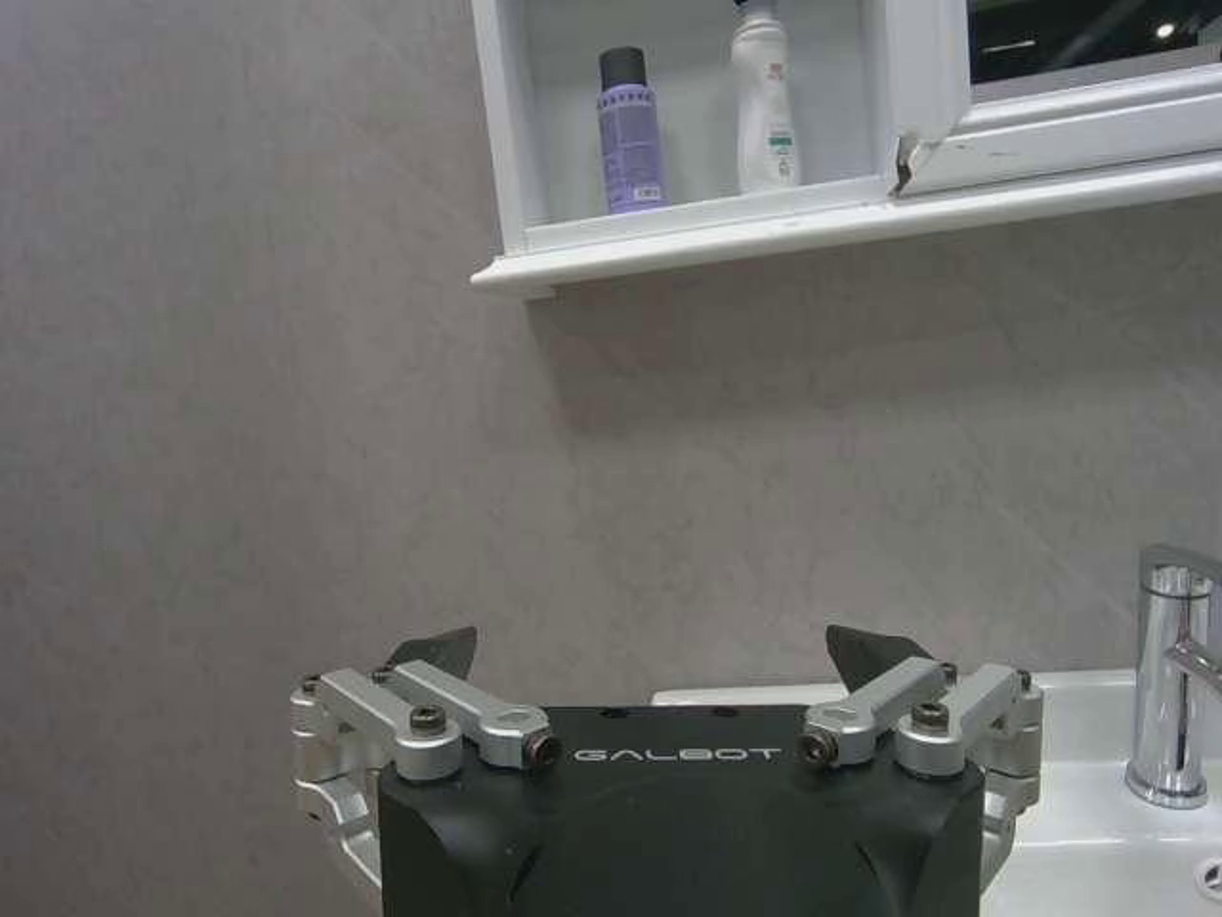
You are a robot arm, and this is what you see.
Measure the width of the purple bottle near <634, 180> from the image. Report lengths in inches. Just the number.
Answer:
1.6
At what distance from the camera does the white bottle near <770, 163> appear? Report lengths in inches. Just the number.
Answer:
22.2
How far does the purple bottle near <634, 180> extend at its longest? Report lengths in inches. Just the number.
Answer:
4.7
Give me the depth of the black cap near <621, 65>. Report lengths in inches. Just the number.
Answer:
22.0
